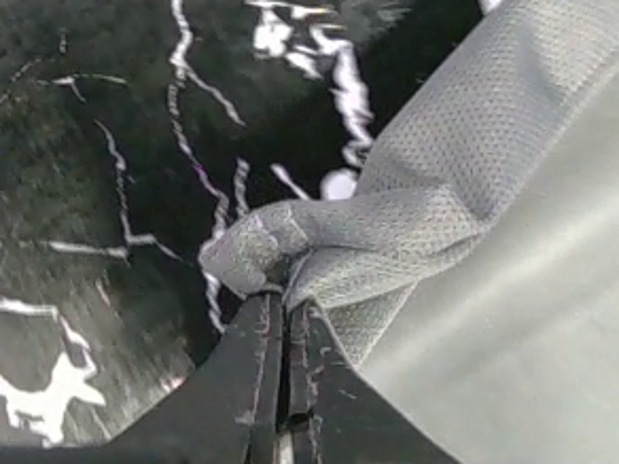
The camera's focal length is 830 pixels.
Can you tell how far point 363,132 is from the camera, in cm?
About 19.4 centimetres.

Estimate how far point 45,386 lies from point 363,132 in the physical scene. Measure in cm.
About 9.7 centimetres.

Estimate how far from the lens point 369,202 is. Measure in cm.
About 15.3 centimetres.

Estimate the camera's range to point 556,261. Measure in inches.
About 8.2 inches.

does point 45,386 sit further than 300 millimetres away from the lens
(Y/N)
N.

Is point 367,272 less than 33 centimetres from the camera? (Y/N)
Y.

